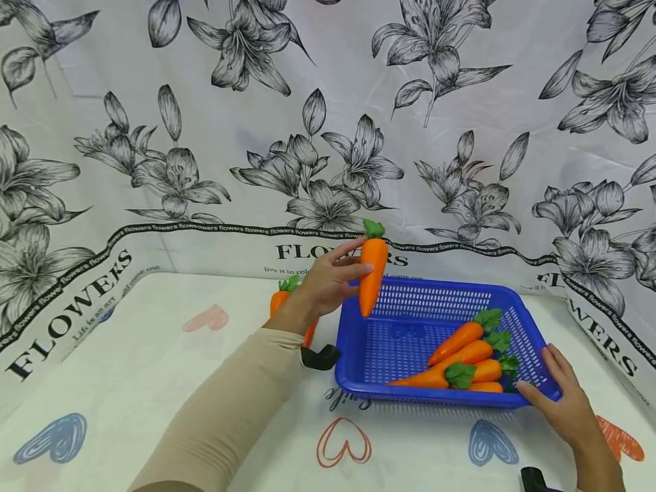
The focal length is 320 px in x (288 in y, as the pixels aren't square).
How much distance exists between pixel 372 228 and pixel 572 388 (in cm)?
39.3

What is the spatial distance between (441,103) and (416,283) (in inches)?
15.21

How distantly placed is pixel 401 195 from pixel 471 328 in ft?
1.068

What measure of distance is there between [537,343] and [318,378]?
377mm

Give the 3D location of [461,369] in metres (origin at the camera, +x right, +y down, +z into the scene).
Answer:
(0.216, 0.223, 0.497)

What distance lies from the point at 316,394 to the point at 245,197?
0.429 meters

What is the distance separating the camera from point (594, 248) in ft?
1.760

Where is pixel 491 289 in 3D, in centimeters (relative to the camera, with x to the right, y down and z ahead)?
(33.6, 10.0, 62.3)

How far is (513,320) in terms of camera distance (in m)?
0.577

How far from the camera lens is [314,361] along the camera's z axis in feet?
1.402

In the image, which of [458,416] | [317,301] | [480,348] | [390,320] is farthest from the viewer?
[390,320]

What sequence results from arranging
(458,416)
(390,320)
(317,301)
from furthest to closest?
(390,320) > (458,416) > (317,301)

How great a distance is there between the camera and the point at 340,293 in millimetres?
475

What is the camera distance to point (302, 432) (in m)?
0.487

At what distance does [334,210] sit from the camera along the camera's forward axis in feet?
2.185

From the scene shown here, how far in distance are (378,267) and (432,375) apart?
0.732 feet

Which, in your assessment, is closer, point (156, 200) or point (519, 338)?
point (519, 338)

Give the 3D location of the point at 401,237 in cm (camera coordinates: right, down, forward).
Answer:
(15.3, -1.9, 65.0)

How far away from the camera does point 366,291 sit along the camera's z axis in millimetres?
452

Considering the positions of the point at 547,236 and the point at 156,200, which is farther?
the point at 156,200

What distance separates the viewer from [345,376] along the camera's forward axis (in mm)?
460

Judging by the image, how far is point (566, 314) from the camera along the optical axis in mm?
683

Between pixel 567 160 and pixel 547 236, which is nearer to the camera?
pixel 567 160
